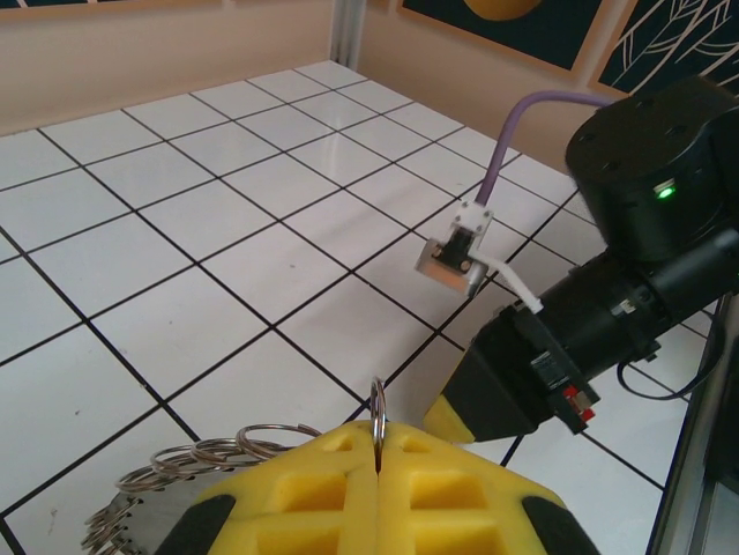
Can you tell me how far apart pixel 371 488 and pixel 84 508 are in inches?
10.64

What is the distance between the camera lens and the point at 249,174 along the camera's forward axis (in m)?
0.53

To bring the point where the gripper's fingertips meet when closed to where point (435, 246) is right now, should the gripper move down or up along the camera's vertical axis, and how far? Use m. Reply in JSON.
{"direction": "up", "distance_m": 0.054}

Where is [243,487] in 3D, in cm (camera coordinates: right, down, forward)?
(-1.8, 3.0, 6.7)

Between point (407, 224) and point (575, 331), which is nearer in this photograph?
point (575, 331)

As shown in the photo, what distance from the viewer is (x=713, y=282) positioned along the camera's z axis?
22.9cm

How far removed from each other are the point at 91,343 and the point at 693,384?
0.49m

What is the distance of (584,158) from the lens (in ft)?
0.70

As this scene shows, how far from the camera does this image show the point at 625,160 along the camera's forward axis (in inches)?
7.87

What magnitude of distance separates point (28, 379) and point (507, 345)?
0.32m

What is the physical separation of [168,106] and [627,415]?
0.64 m

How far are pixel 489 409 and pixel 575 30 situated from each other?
1.958 feet

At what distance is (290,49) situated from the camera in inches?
30.92

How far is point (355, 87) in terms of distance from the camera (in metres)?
0.76

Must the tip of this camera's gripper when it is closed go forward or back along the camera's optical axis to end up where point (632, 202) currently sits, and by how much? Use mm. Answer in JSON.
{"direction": "forward", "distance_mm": 106}

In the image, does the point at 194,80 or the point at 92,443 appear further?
the point at 194,80

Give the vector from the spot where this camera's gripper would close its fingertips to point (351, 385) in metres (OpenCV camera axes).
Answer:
(-0.013, 0.045, 0.252)

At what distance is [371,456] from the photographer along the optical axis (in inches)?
2.97

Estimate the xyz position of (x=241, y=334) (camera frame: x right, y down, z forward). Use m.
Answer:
(-0.100, 0.043, 0.363)

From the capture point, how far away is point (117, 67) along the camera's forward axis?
586 mm

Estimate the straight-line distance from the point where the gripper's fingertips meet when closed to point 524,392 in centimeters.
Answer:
19.3

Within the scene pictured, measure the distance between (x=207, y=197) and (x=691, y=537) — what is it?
0.50 meters

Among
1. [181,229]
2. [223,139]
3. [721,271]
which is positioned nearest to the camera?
[721,271]

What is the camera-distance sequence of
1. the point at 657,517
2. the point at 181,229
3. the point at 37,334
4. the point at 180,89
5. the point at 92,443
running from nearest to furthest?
the point at 92,443, the point at 657,517, the point at 37,334, the point at 181,229, the point at 180,89

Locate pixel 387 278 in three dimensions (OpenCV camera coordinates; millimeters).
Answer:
(19, -2, 437)

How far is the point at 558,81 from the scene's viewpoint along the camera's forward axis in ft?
2.19
